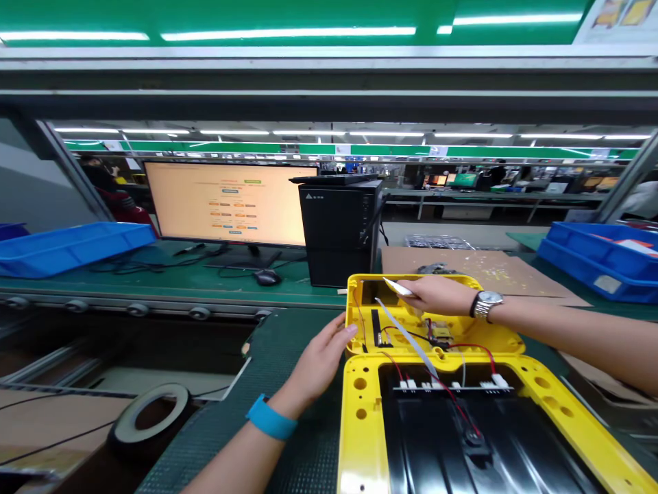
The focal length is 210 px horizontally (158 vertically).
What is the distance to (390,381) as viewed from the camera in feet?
0.796

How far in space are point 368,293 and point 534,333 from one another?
32.6cm

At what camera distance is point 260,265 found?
783 millimetres

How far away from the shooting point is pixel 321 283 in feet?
1.978

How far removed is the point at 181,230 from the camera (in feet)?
2.605

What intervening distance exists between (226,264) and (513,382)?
0.824 meters

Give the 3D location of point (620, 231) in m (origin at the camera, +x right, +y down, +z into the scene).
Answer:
(1.068, -0.078, 0.637)

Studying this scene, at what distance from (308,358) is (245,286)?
437 mm

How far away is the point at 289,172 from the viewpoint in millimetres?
639

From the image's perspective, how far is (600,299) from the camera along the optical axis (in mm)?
483

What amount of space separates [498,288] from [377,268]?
0.361 m

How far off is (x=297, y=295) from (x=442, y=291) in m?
0.402

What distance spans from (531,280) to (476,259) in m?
0.193

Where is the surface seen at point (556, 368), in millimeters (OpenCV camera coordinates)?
(404, 286, 322)

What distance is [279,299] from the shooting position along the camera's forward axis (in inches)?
23.30

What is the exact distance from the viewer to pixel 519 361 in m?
0.230

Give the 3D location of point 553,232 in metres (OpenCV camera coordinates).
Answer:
(0.830, -0.070, 0.681)

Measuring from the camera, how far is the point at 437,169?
391.1 centimetres
